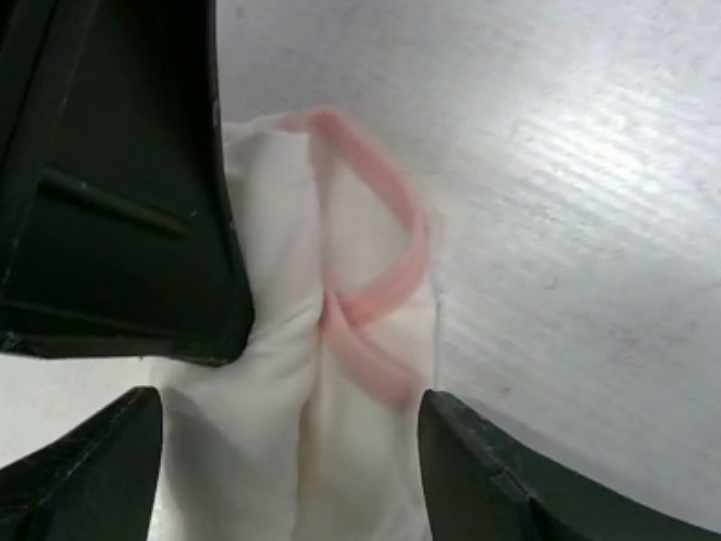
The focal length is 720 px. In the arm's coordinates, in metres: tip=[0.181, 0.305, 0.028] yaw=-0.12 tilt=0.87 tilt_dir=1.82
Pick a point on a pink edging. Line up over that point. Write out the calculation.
Pink edging: at (376, 370)
Going straight down, the gripper lands at: (296, 384)
Error right in the picture ≈ 0.016 m
Error up in the picture ≈ 0.003 m
Picture right, in the arm's axes = (cos(yaw), sin(yaw)) = (cos(-0.12), sin(-0.12)) = (0.993, -0.120)
Picture up, in the arm's axes = (-sin(yaw), cos(yaw)) = (0.120, 0.993)
Move = error right × picture right + error up × picture up = 0.016 × (0.993, -0.120) + 0.003 × (0.120, 0.993) = (0.016, 0.001) m
Target = tip + move = (0.181, 0.305) + (0.016, 0.001) = (0.197, 0.306) m
Length of the move = √(0.016² + 0.001²) = 0.016 m
Lined up to begin with (within 0.02 m)? 0.016 < 0.02, so yes
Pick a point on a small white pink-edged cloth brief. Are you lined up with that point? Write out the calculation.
Small white pink-edged cloth brief: at (291, 456)
Going straight down, the gripper lands at: (296, 384)
Error right in the picture ≈ -0.001 m
Error up in the picture ≈ -0.016 m
Picture right, in the arm's axes = (cos(yaw), sin(yaw)) = (cos(-0.12), sin(-0.12)) = (0.993, -0.120)
Picture up, in the arm's axes = (-sin(yaw), cos(yaw)) = (0.120, 0.993)
Move = error right × picture right + error up × picture up = -0.001 × (0.993, -0.120) + (-0.016) × (0.120, 0.993) = (-0.003, -0.016) m
Target = tip + move = (0.181, 0.305) + (-0.003, -0.016) = (0.178, 0.289) m
Length of the move = √((-0.003)² + (-0.016)²) = 0.016 m
Lined up (within 0.02 m)? 0.016 < 0.02, so yes
